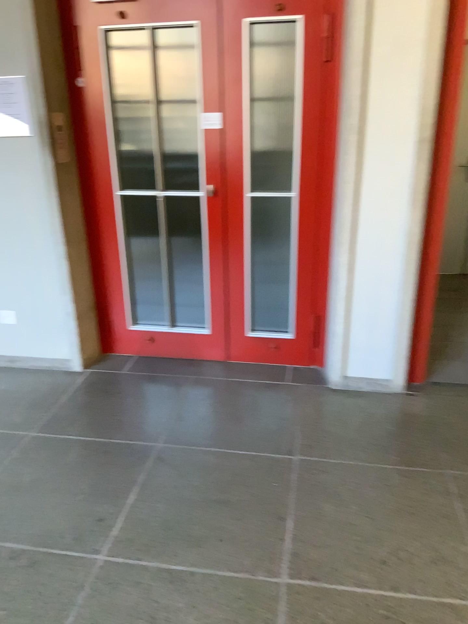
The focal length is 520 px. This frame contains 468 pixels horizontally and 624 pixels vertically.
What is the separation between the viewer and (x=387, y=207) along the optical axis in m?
2.67

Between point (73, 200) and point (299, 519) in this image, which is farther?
point (73, 200)

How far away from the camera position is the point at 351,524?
203 cm

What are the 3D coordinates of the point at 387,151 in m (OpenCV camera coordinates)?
(0.77, -0.76, 2.57)

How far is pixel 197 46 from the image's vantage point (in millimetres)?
2723

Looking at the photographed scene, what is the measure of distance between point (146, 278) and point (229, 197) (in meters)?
0.74

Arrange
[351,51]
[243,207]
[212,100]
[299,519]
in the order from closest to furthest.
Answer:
[299,519] < [351,51] < [212,100] < [243,207]

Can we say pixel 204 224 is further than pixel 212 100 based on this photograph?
Yes

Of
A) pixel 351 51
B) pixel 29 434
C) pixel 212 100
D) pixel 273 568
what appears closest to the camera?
pixel 273 568

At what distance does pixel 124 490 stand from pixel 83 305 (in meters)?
1.41

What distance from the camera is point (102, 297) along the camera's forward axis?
3354mm

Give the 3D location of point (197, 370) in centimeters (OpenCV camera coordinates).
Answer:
(-22, 41, 324)

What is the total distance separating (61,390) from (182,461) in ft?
3.38

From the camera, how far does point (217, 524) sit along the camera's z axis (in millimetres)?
2039

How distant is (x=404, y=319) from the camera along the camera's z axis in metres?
2.88

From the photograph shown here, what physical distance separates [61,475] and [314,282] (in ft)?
5.58

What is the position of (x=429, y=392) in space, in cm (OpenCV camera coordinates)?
(112, 50, 297)

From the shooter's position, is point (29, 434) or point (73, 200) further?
point (73, 200)

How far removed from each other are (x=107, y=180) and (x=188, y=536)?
2036 millimetres

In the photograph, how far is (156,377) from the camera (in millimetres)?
3158

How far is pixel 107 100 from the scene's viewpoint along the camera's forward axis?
2918mm

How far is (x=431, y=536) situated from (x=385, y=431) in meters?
0.68

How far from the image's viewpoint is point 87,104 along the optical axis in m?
2.95
